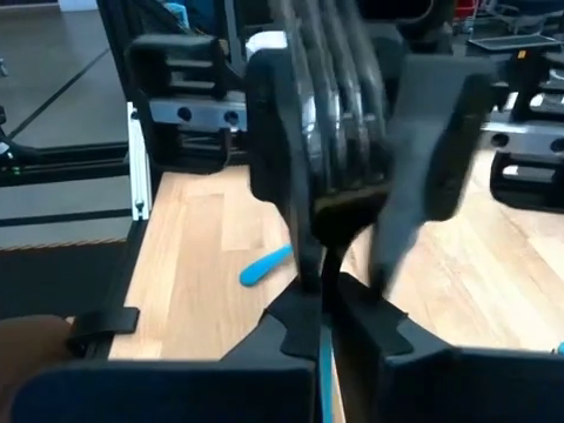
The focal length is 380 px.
estimated depth of the spot at x=95, y=168 (centimeters): 54.0
distance from camera to the fork at x=337, y=156 (centimeters): 9.4
the spot at x=46, y=135 observed depth (centimeters): 232.8
